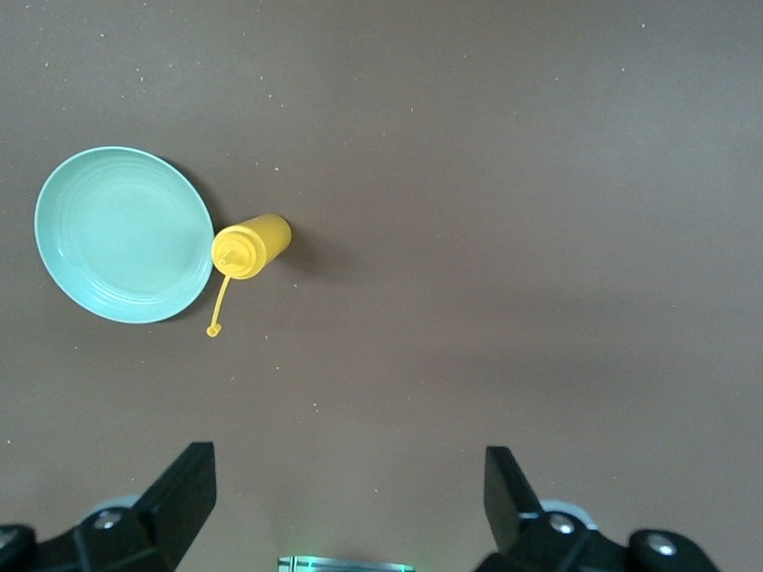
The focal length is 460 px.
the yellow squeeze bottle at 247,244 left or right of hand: left
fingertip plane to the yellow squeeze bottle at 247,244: 23.3 cm
